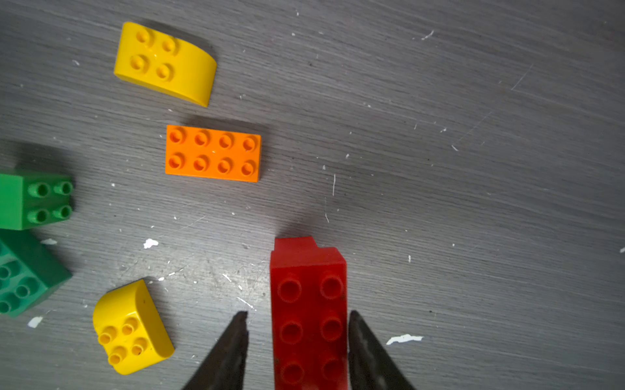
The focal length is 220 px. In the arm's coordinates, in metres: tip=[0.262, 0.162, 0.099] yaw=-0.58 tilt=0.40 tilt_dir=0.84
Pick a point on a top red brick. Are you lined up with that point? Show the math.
Top red brick: pixel (310, 304)
Going straight down, the gripper lands at: (302, 321)
Offset right in the picture ~ 0.002 m
Offset up in the picture ~ 0.011 m
Picture right, in the arm's axes = (cos(yaw), sin(yaw)) = (cos(-0.58), sin(-0.58)) = (0.836, -0.548)
Picture up, in the arm's axes = (-sin(yaw), cos(yaw)) = (0.548, 0.836)
Move = offset right * picture right + offset up * picture up = 0.002 * (0.836, -0.548) + 0.011 * (0.548, 0.836) = (0.008, 0.008) m
Target = tip + move = (0.262, 0.162) + (0.008, 0.008) = (0.270, 0.170) m
Length of the move = sqrt(0.008**2 + 0.008**2) = 0.011 m
Lined up (within 0.02 m)? 0.011 < 0.02, so yes
